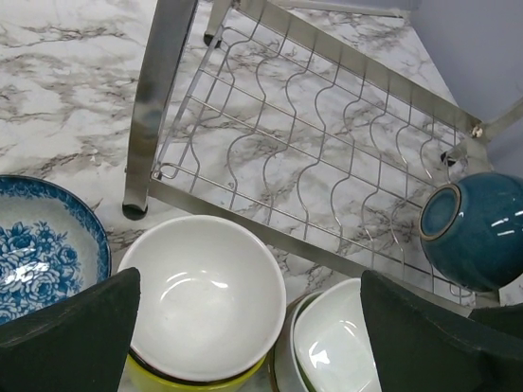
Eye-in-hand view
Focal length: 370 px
How far sideways must you move the gripper to be aligned with the white bowl @ (213, 303)? Measure in inches.
Answer:
left: 1.4
How far sideways must you move the gripper to be aligned with the dish rack @ (299, 141)? Measure in inches.
Answer:
right: 1.9
How far sideways must you move the gripper to be aligned with the teal bowl @ (483, 224)? Measure in inches.
Answer:
right: 7.9
From the fingertips, how far forward (along the gripper axis) is the teal bowl @ (483, 224)? Measure in inches.
Answer:
5.3
how much further forward from the fingertips to the white bowl @ (213, 303)
Measure in inches.
Answer:
2.6
Report the distance the dish rack @ (299, 141) lies ahead of the fingertips along the gripper's heading. Measure in inches.
Answer:
12.0
